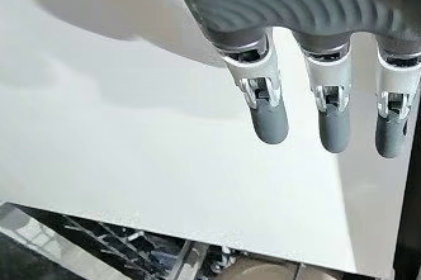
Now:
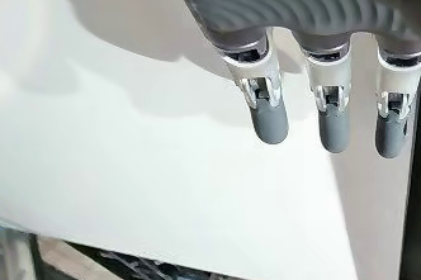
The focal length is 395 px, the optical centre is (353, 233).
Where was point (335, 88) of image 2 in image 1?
on the gripper
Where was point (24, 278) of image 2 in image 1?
out of view
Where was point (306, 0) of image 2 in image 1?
on the gripper
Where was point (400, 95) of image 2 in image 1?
on the gripper
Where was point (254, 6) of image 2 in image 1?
on the gripper
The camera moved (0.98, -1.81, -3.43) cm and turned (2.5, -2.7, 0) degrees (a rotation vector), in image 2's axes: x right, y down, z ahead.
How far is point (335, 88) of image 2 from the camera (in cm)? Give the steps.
Same point in image 1: it moves with the camera, so can't triangulate
Estimated depth ≈ 14.7 cm
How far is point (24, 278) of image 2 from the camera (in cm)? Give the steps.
Same point in image 1: out of view, so can't triangulate
Estimated depth ≈ 40.4 cm
